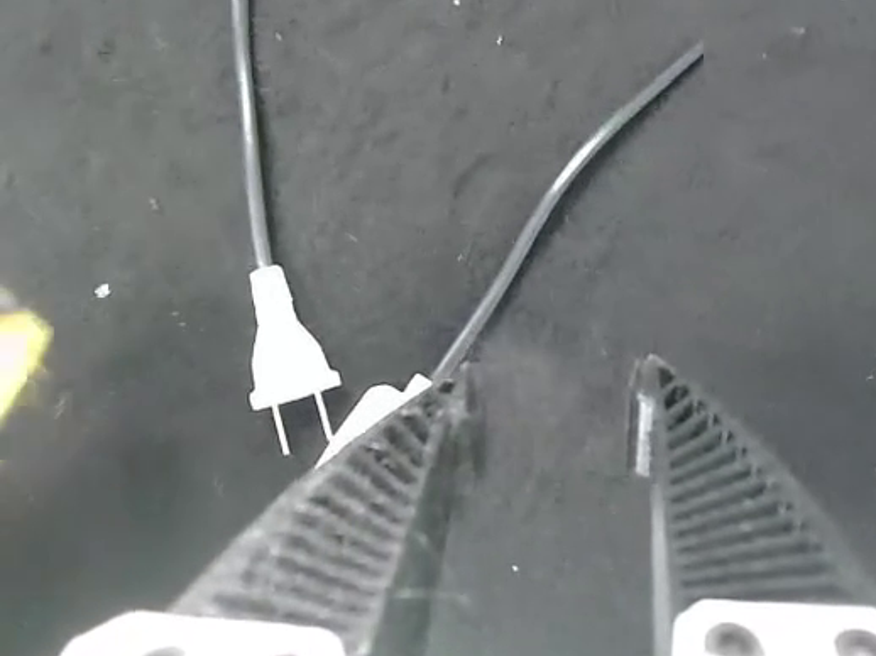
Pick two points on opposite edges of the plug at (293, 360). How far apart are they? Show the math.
Physical span: about 2.1 cm
Endpoints: (252, 360), (325, 360)
Span in the image = 325 - 252 = 73 px
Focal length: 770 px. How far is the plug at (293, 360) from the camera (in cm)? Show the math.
Depth = focal length * physical span / span in the image = 770 * 2.1 / 73 = 22.2 cm
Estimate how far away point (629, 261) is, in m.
0.231
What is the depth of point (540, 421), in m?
0.227
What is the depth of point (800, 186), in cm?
23.5
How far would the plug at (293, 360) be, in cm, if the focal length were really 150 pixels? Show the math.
Depth = focal length * physical span / span in the image = 150 * 2.1 / 73 = 4.3 cm
